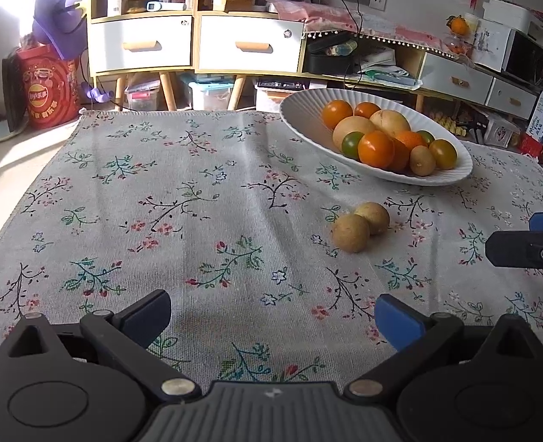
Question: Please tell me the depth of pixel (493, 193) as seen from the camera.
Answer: Maybe 0.312 m.

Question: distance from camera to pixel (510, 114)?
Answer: About 1.321 m.

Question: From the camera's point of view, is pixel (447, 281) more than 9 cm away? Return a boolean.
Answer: true

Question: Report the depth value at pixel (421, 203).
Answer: The camera is 0.259 m from pixel (421, 203).

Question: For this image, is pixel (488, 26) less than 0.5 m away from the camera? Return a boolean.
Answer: false

